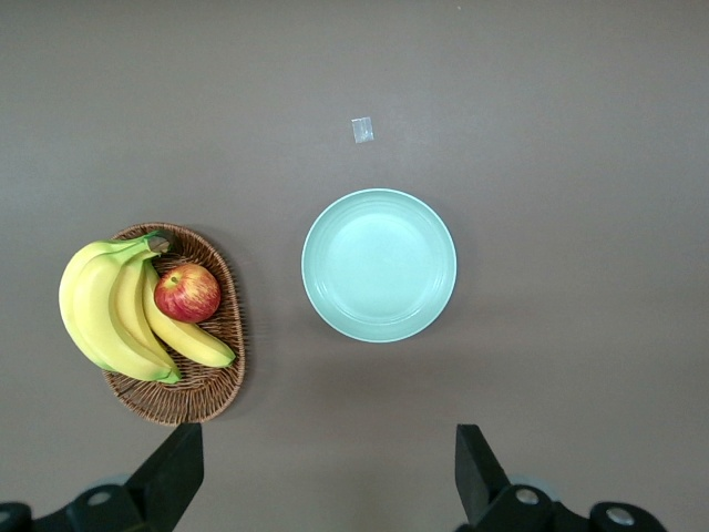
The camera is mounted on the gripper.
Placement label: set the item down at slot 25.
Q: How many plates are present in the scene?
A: One plate.
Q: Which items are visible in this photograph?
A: A wicker basket, bananas, an apple, a turquoise plate, a small piece of clear tape and two black gripper fingers are visible on or above a grey surface.
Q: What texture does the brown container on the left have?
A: A woven wicker texture.
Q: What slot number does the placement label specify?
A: Slot 25.
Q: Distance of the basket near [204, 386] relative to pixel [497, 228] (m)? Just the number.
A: 0.451
